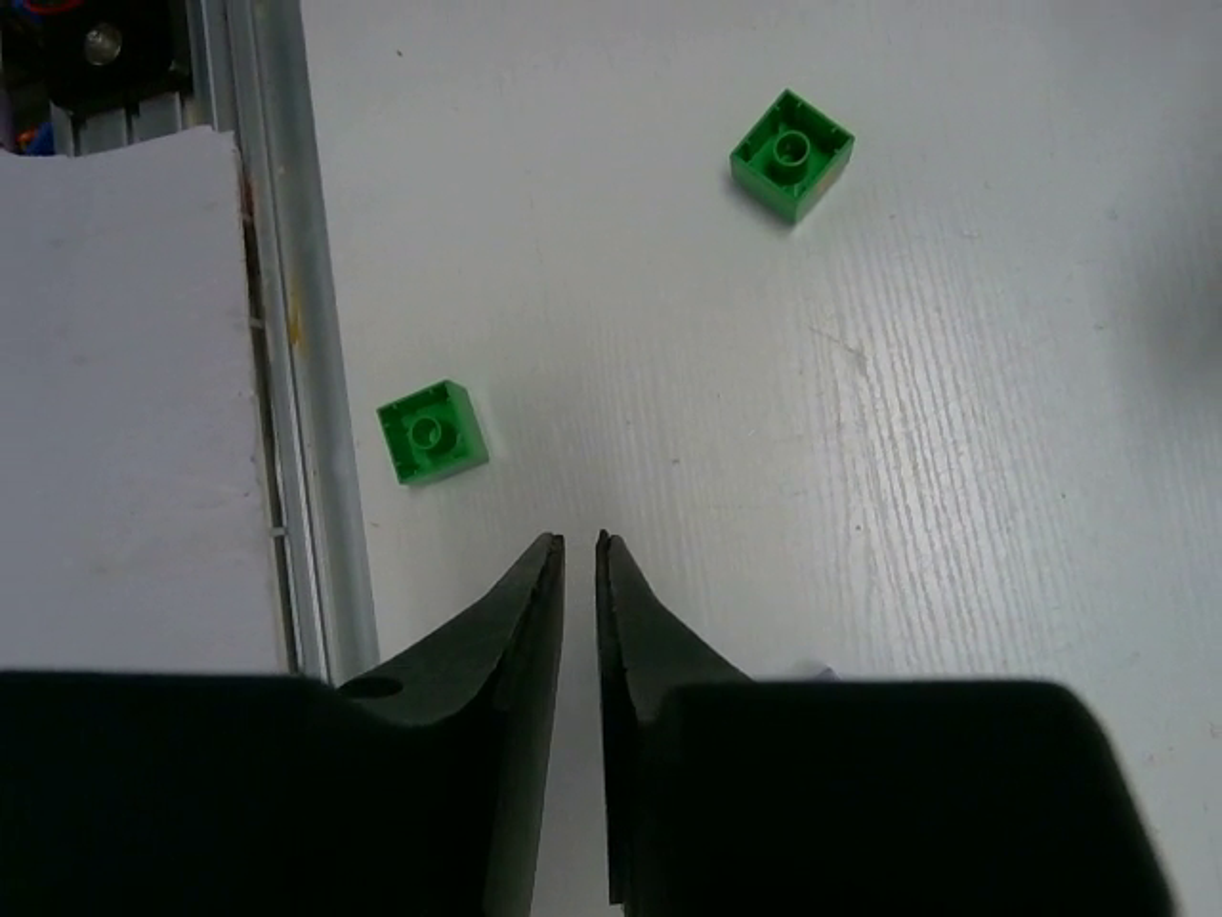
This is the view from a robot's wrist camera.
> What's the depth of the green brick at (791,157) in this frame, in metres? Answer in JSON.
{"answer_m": 0.279}
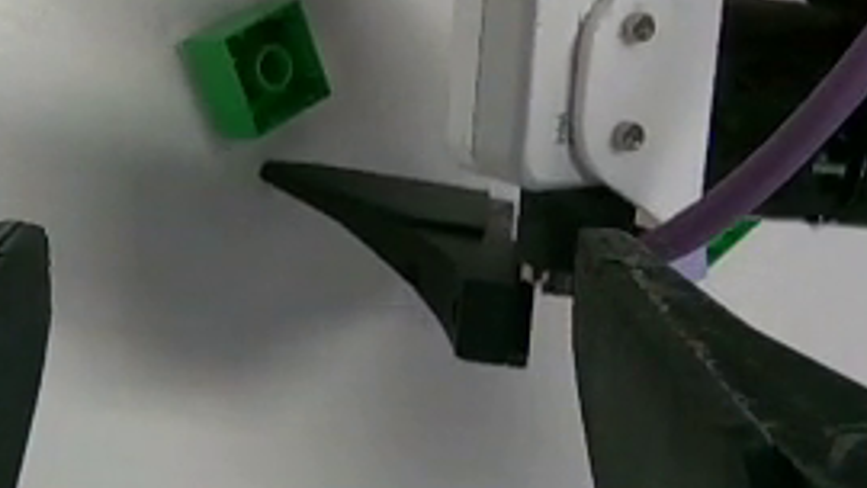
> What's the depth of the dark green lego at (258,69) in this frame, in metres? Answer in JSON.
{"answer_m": 0.365}
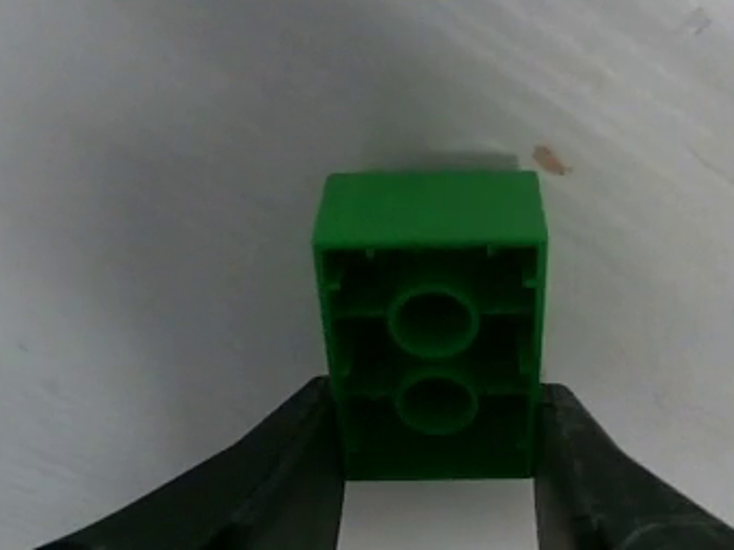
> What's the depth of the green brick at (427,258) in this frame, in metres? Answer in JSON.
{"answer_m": 0.121}
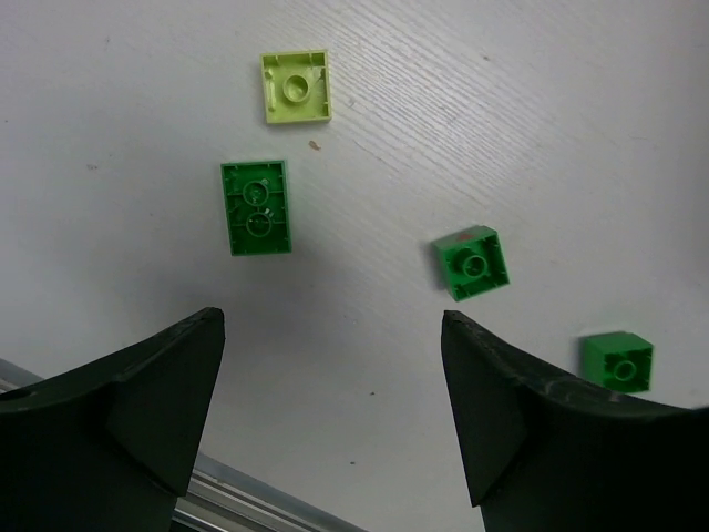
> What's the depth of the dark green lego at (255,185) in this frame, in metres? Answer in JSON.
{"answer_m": 0.223}
